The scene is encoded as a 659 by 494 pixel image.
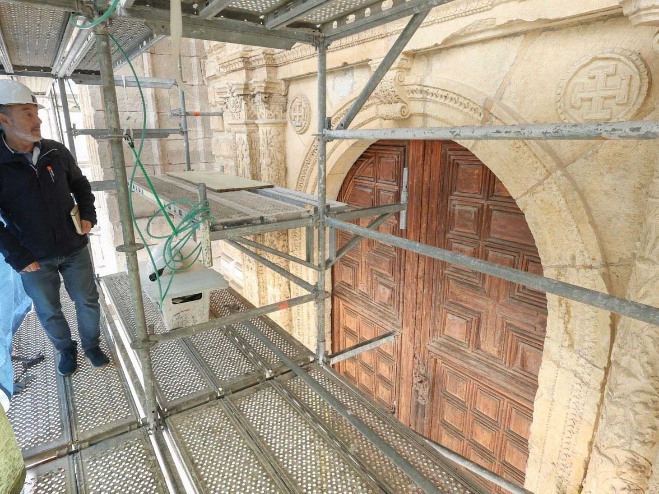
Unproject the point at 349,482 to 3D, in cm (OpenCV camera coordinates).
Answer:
(9, 104, 165)

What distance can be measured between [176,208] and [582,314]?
99.4 inches

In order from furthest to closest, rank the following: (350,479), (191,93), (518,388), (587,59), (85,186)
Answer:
1. (518,388)
2. (85,186)
3. (587,59)
4. (350,479)
5. (191,93)

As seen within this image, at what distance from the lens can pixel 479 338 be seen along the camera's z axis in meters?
3.10

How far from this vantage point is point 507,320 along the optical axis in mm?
2885

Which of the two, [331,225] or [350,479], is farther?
[331,225]

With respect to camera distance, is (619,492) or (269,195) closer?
(619,492)

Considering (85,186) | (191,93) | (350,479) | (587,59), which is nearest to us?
(191,93)

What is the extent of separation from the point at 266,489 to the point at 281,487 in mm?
62

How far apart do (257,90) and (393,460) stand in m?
3.97

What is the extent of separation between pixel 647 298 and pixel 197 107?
6.61 metres

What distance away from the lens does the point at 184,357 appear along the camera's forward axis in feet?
8.46

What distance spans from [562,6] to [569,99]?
1.56ft

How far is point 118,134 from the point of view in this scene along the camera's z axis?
157 cm

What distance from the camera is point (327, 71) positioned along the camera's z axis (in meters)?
3.65

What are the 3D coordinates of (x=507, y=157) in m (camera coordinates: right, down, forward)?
(1.12, -0.57, 2.38)

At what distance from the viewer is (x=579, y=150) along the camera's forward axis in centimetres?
213

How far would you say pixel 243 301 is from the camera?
11.8 feet

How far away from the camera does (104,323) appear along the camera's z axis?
307 centimetres

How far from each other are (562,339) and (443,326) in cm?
110

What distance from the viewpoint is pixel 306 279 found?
440cm

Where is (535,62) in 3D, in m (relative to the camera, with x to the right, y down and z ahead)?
(1.21, -1.09, 2.22)

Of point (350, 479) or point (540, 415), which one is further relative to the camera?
point (540, 415)
